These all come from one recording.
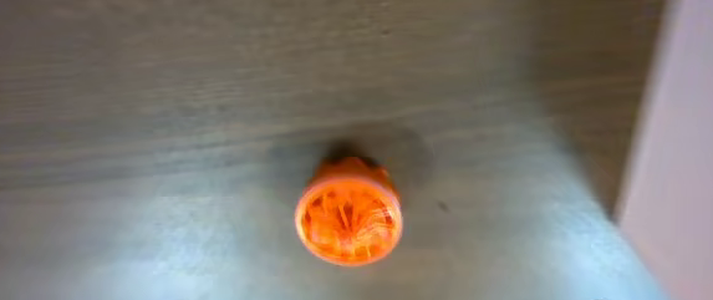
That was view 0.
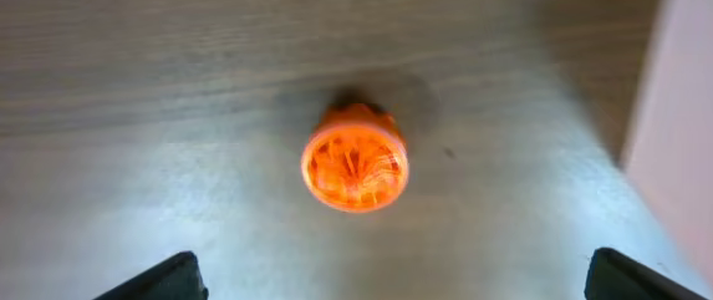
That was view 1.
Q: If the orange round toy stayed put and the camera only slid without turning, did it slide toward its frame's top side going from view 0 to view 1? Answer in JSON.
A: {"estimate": "no"}
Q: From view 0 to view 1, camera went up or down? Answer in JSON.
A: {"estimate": "down"}
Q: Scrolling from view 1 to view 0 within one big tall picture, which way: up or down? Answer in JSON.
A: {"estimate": "up"}
